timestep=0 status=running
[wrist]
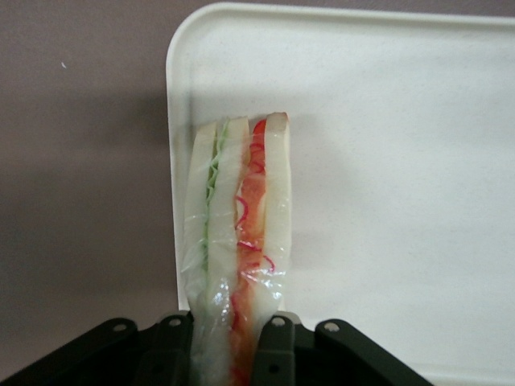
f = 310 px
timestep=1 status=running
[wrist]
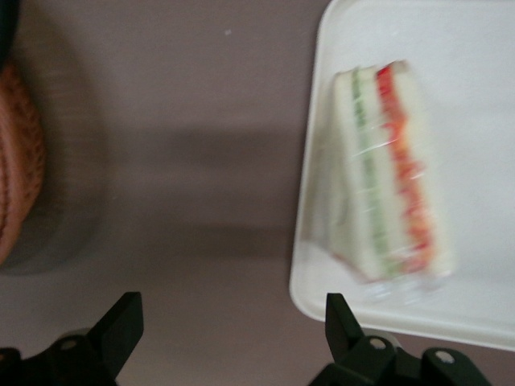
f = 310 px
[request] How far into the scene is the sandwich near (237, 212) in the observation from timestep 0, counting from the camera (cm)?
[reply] 13.2 cm
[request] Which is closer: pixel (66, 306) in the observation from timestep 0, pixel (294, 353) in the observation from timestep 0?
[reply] pixel (294, 353) in the observation from timestep 0
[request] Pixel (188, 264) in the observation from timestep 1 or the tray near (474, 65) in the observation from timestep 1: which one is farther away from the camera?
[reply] pixel (188, 264) in the observation from timestep 1
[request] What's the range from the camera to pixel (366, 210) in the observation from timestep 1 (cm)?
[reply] 17.9 cm
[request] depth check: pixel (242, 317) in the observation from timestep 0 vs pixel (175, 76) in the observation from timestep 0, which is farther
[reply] pixel (175, 76) in the observation from timestep 0
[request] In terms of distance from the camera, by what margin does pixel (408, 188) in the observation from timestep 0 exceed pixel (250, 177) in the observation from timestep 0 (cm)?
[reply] 6.3 cm
